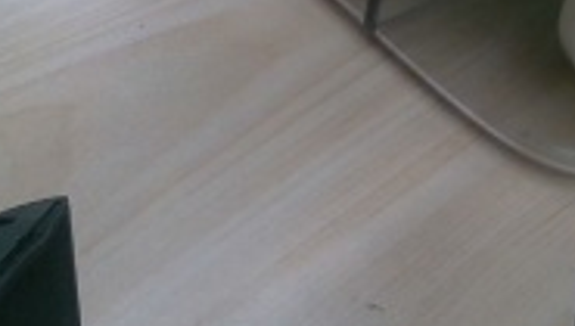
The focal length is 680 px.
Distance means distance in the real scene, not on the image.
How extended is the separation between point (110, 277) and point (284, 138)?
51mm

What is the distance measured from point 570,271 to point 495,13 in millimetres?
73

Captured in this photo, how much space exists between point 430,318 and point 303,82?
6.5 centimetres

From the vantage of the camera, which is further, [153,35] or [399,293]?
[153,35]

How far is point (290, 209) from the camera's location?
14.7 centimetres

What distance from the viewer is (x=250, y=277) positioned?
137 mm

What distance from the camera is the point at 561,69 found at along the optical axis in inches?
6.81

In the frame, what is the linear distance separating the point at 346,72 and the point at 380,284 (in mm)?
57

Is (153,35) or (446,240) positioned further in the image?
(153,35)

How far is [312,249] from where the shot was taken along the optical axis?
0.467ft

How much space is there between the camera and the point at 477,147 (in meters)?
0.162

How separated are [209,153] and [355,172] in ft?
0.110

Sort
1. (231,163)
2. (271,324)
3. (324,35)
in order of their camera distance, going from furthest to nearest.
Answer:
(324,35), (231,163), (271,324)

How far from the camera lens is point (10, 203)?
14.1 cm

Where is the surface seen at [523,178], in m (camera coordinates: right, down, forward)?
(0.054, 0.004, 0.158)

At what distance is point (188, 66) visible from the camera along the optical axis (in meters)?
0.167

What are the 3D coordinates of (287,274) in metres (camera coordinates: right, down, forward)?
(0.000, 0.023, 0.139)

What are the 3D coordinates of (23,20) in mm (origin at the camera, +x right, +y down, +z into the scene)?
(-68, -36, 171)

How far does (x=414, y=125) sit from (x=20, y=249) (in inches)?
4.21

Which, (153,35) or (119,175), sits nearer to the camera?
(119,175)

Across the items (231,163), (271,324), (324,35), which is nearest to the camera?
(271,324)

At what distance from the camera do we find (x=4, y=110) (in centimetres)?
15.5

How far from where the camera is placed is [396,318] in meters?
0.136
